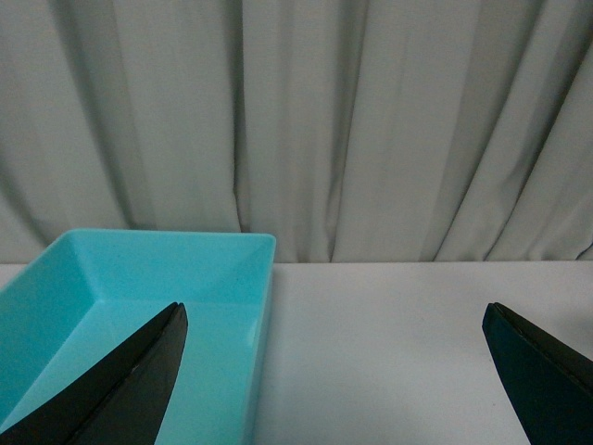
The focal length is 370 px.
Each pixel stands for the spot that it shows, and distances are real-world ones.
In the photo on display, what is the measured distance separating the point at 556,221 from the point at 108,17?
23.99 inches

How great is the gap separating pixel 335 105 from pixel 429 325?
0.927 ft

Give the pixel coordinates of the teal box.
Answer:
(190, 307)

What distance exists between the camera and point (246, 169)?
0.455m

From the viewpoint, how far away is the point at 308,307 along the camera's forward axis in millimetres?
465

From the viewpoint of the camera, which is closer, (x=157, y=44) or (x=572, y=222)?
(x=157, y=44)

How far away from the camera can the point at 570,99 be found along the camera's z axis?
0.413m

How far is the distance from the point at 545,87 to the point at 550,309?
0.273 metres

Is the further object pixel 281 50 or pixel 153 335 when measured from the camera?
pixel 281 50

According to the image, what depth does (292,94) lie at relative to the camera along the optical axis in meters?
0.398

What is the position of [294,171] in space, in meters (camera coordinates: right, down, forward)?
(-0.002, -0.068, 0.453)

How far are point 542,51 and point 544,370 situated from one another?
42.4cm

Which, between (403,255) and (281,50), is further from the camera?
(403,255)

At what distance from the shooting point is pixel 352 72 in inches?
15.97

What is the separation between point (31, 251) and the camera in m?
0.520

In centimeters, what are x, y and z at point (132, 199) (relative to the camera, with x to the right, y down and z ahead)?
(-21.7, -3.7, 49.0)

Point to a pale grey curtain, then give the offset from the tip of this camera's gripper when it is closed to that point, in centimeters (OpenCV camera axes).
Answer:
[371, 121], offset (7.4, -13.9, 30.9)

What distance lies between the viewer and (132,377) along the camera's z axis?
7.2 cm

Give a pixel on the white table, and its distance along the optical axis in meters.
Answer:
(389, 324), 0.444 meters

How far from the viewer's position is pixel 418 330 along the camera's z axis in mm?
437
